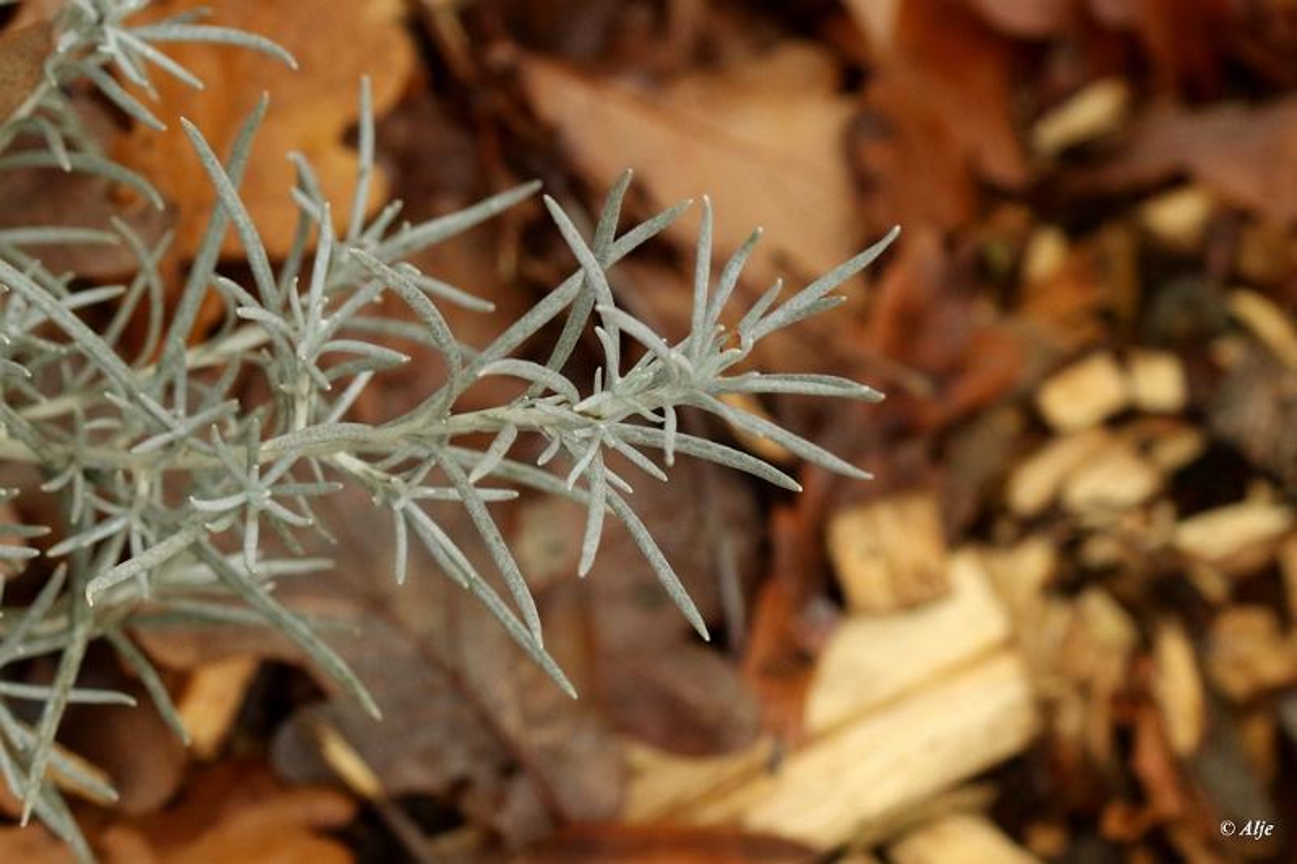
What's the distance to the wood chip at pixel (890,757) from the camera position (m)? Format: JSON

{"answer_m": 0.401}

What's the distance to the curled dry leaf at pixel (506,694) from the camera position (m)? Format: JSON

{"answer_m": 0.368}

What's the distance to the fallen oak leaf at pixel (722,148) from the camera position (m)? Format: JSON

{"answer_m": 0.419}

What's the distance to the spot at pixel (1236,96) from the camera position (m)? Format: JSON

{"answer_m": 0.461}

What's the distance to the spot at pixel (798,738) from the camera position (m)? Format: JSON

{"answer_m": 0.390}

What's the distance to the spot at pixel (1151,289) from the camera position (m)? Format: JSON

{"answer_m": 0.452}

